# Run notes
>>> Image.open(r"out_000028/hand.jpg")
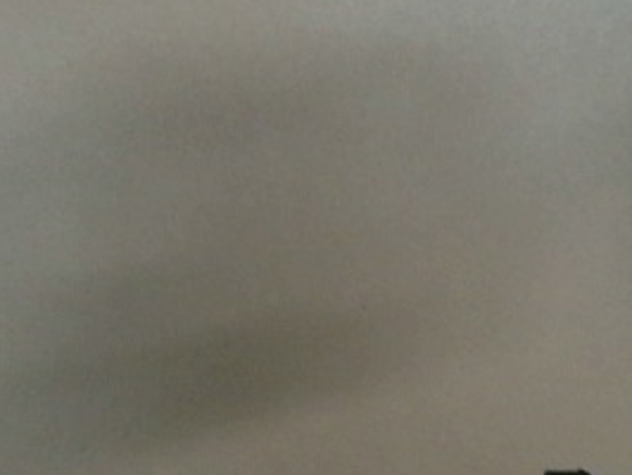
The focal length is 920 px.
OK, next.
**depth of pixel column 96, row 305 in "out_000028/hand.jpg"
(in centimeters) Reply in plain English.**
The distance from the camera to pixel column 96, row 305 in "out_000028/hand.jpg" is 36.5 cm.

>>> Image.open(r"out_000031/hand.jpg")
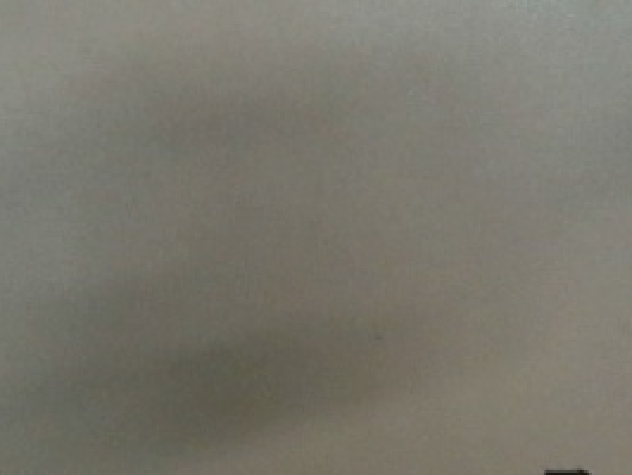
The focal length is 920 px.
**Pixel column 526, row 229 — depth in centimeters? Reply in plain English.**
Pixel column 526, row 229 is at a depth of 32.6 cm.

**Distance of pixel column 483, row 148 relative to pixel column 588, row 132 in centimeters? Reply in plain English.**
Going straight from pixel column 588, row 132 to pixel column 483, row 148 covers 3.7 cm.

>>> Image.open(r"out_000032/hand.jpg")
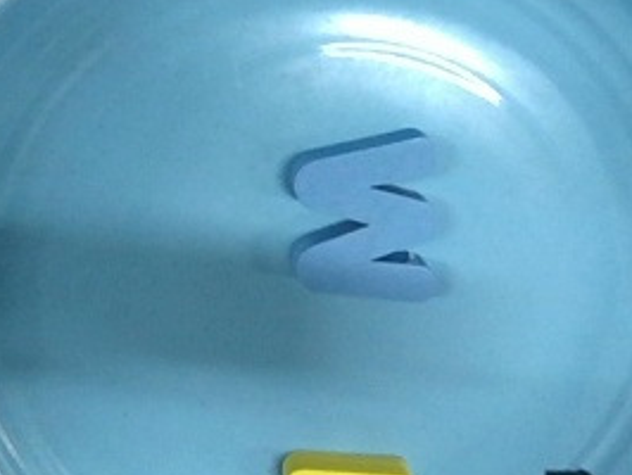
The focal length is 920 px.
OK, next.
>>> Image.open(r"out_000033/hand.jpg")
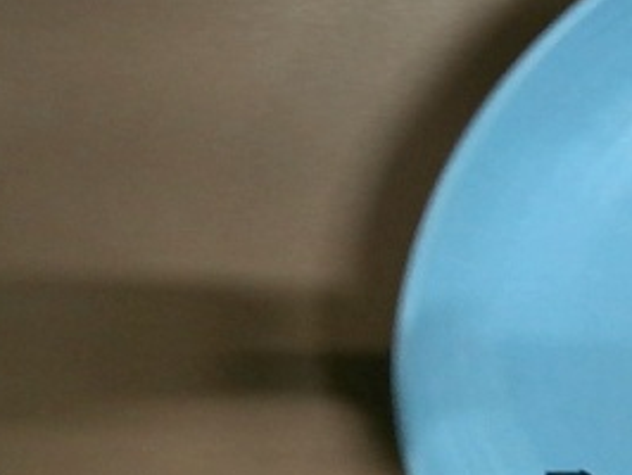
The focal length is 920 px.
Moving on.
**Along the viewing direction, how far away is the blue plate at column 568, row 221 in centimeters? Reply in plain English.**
In this image, the depth of the blue plate at column 568, row 221 is roughly 21.1 cm.

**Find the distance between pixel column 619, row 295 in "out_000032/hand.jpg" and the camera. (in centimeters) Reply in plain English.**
The camera depth at pixel column 619, row 295 in "out_000032/hand.jpg" is 22.1 cm.

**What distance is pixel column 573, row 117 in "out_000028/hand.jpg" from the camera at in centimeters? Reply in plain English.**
The camera depth at pixel column 573, row 117 in "out_000028/hand.jpg" is 33.0 cm.

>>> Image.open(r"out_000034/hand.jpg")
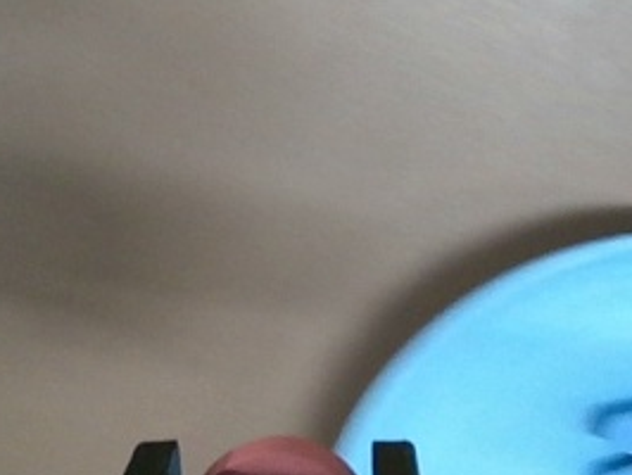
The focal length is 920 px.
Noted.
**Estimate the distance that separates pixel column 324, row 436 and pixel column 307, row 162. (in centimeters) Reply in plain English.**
The distance separating pixel column 324, row 436 and pixel column 307, row 162 is roughly 8.7 cm.

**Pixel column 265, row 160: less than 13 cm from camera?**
no

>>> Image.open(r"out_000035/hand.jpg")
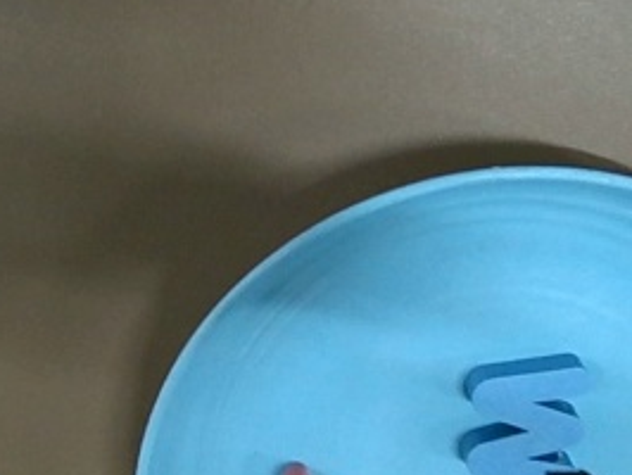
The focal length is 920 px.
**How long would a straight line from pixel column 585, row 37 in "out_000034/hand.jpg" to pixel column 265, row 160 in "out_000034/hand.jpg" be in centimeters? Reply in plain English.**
The Euclidean distance from pixel column 585, row 37 in "out_000034/hand.jpg" to pixel column 265, row 160 in "out_000034/hand.jpg" measures 9.8 cm.

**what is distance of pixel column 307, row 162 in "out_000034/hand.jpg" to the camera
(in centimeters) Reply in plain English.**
Looking through the camera, pixel column 307, row 162 in "out_000034/hand.jpg" is about 26.3 cm away.

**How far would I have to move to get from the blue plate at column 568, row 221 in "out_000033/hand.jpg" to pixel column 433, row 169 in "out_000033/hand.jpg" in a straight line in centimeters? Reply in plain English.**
The vector from the blue plate at column 568, row 221 in "out_000033/hand.jpg" to pixel column 433, row 169 in "out_000033/hand.jpg" has a length of 3.4 cm.

